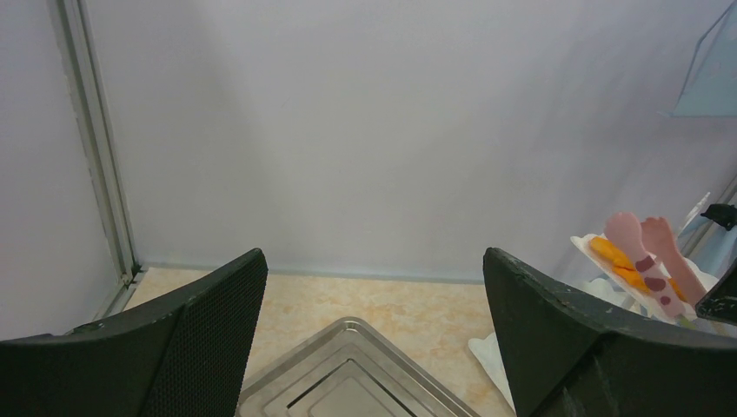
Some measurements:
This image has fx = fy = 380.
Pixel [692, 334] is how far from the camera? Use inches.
It's roughly 2.5in from the lens.
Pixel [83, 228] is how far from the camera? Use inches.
It's roughly 22.8in from the lens.
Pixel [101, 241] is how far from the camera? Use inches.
It's roughly 24.8in from the lens.
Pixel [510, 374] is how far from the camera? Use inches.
It's roughly 4.6in from the lens.
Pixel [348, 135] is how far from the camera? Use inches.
It's roughly 25.1in from the lens.
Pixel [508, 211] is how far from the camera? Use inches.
It's roughly 29.8in from the lens.
